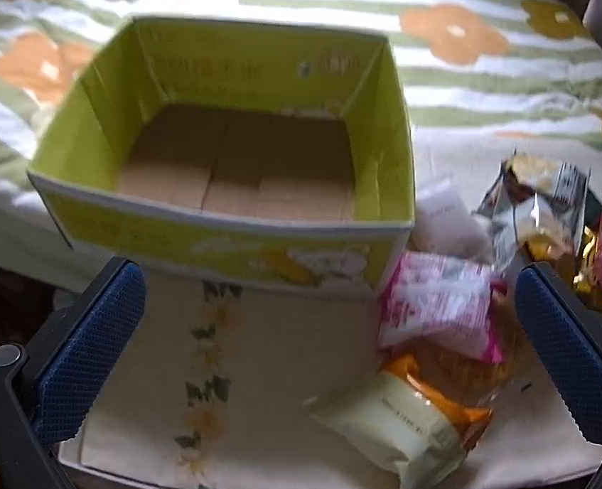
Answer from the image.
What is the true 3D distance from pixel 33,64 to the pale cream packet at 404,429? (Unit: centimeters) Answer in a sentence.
They're about 96.0 centimeters apart.
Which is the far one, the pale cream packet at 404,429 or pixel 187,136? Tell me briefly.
Looks like pixel 187,136.
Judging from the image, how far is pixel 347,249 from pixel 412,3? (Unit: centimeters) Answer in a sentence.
It's about 100.1 centimeters.
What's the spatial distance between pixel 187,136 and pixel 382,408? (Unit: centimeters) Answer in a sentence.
I get 36.7 centimeters.
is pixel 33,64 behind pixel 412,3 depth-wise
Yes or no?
no
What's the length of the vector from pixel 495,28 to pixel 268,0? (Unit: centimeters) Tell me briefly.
Roughly 62.5 centimeters in a straight line.
